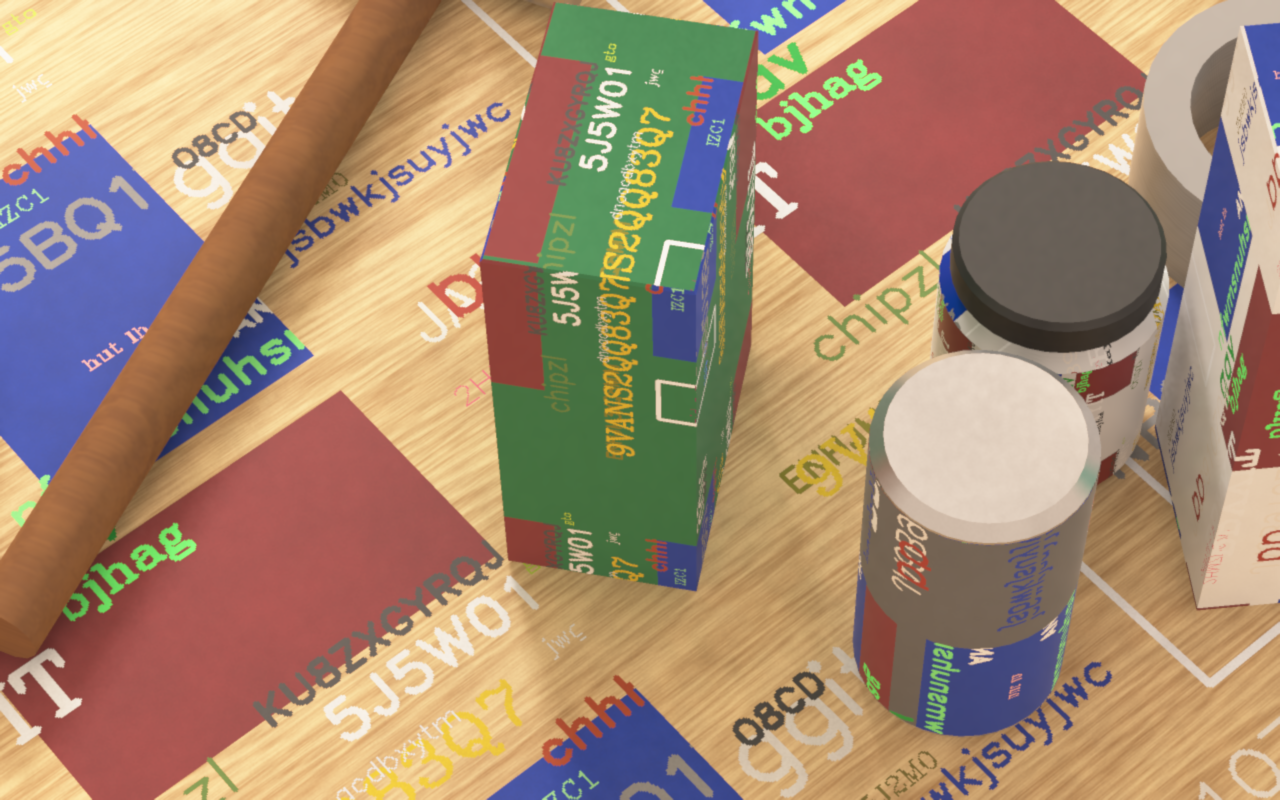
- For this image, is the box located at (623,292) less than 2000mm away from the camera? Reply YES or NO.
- YES.
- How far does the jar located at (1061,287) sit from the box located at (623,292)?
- 151mm.
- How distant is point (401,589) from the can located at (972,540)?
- 215mm.
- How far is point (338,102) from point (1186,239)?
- 294mm.
